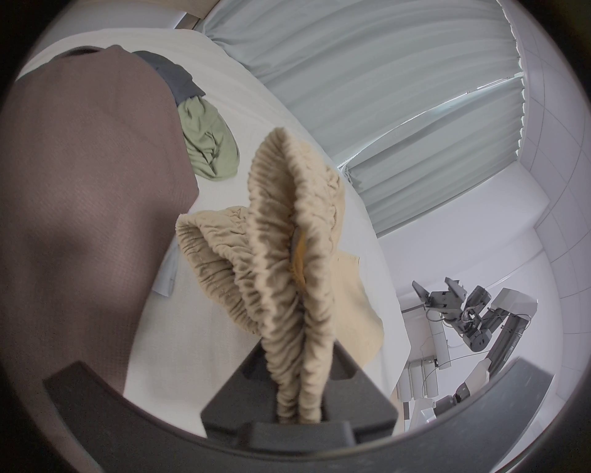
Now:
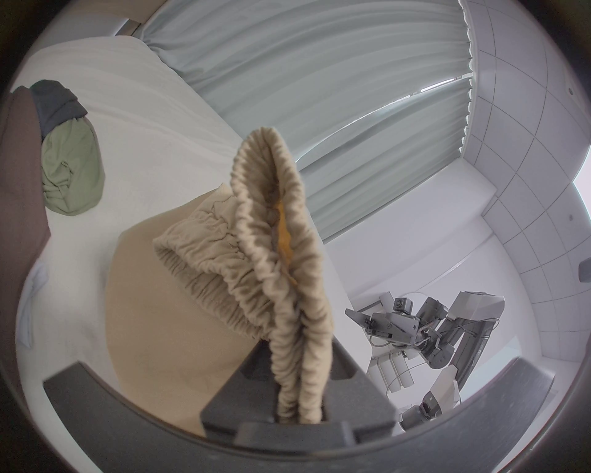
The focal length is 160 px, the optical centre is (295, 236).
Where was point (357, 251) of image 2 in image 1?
[407, 249]
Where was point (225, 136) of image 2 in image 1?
[296, 128]
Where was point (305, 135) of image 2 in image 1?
[366, 129]
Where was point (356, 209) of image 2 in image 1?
[411, 206]
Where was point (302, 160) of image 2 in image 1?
[362, 154]
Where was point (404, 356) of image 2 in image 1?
[436, 365]
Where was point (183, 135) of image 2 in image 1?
[272, 127]
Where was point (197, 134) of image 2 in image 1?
[280, 126]
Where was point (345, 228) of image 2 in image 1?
[397, 225]
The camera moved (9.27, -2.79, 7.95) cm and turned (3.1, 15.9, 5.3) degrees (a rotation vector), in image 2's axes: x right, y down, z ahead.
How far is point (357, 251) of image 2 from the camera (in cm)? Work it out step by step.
Same point in image 1: (407, 249)
Lens distortion: too large to triangulate
Depth by eye ≈ 210.7 cm
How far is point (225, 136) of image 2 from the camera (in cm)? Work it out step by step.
Same point in image 1: (296, 128)
Lens distortion: too large to triangulate
Depth by eye ≈ 67.6 cm
